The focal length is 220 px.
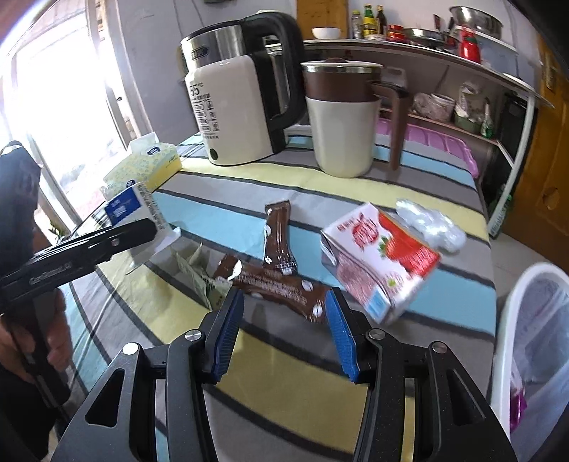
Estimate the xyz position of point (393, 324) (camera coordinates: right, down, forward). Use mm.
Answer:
(75, 58, 127)

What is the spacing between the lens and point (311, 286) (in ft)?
0.486

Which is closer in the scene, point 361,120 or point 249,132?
point 361,120

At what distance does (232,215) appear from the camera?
9.06 inches

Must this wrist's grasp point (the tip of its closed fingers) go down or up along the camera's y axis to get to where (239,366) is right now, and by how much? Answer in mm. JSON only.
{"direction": "down", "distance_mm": 48}

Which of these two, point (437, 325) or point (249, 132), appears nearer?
point (437, 325)

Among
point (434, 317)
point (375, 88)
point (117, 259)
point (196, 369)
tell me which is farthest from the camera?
point (117, 259)

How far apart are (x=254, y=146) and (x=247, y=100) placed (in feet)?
0.233

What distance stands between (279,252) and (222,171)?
197 millimetres

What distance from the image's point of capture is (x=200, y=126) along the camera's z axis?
288mm

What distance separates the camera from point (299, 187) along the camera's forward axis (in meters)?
0.247

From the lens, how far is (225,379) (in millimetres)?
118

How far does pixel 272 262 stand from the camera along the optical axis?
0.168 meters

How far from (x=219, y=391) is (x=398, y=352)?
0.369 ft

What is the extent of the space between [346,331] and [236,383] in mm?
86

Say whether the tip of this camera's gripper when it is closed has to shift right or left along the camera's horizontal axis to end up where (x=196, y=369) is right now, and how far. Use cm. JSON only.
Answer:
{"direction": "left", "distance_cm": 3.2}

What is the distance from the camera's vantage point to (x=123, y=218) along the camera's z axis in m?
0.143

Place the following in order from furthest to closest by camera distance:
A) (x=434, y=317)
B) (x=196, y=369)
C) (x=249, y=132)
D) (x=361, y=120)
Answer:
(x=249, y=132), (x=361, y=120), (x=434, y=317), (x=196, y=369)

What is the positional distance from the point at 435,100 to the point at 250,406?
3.884ft

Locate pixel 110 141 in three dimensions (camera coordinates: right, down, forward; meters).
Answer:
(-2.412, -1.361, 2.109)

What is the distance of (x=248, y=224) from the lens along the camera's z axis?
0.216 meters

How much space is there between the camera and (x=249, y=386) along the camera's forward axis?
114mm

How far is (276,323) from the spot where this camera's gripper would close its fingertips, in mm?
27

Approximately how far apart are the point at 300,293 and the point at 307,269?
1.13 inches

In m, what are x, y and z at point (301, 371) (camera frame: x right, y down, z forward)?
(0.012, 0.082, 0.118)

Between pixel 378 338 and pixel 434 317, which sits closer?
pixel 378 338

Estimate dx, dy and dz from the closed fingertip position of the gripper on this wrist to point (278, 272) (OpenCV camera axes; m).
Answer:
(-0.004, -0.012, 0.031)
